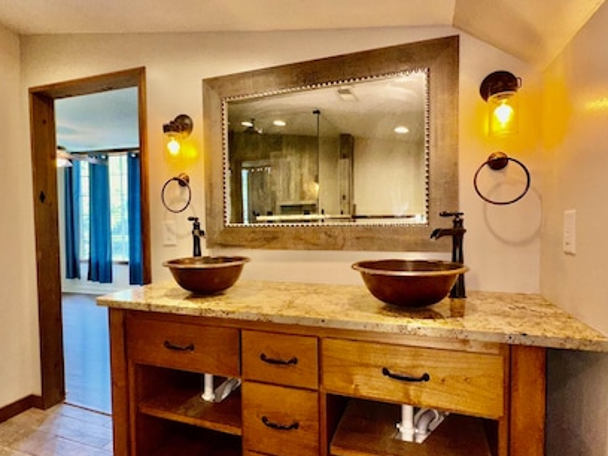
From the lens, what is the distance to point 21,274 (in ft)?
7.22

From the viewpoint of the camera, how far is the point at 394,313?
3.94 ft

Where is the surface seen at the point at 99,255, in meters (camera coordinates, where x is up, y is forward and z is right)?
(-0.43, 5.61, -3.19)

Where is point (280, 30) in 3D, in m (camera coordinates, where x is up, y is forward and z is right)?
(0.92, 1.81, -0.12)

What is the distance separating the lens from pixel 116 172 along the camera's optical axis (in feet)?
18.3

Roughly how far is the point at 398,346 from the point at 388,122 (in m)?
0.97

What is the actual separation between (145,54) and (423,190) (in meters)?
1.60

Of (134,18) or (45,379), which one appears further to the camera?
(45,379)

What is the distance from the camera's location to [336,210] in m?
1.75

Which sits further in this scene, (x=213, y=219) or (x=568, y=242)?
(x=213, y=219)

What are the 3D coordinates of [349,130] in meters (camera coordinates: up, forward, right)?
(0.43, 1.74, 0.19)

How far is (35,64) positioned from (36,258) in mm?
1169

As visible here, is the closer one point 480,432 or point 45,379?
point 480,432

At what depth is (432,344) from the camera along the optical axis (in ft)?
3.61

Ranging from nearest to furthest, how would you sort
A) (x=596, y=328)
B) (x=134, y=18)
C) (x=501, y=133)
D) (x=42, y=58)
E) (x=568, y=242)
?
(x=596, y=328) < (x=568, y=242) < (x=501, y=133) < (x=134, y=18) < (x=42, y=58)

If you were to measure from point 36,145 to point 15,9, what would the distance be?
2.39ft

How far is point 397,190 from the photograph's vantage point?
65.9 inches

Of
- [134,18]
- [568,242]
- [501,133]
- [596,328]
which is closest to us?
[596,328]

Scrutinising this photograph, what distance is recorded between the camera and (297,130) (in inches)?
71.4

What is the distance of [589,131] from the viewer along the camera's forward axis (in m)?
1.14

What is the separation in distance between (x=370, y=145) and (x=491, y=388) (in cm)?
104

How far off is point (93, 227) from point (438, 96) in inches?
218

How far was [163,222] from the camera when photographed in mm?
2001
